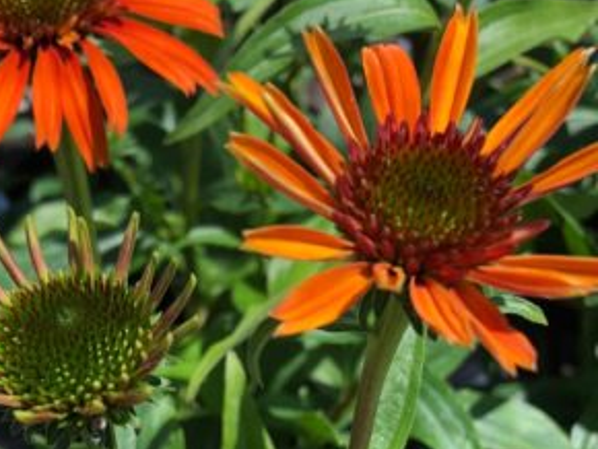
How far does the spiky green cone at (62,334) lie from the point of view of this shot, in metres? approximately 0.336 m
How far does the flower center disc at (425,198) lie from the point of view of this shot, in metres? approximately 0.308 m
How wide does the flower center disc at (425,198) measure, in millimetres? approximately 30 mm
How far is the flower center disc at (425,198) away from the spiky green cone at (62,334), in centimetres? approximately 7.1 cm
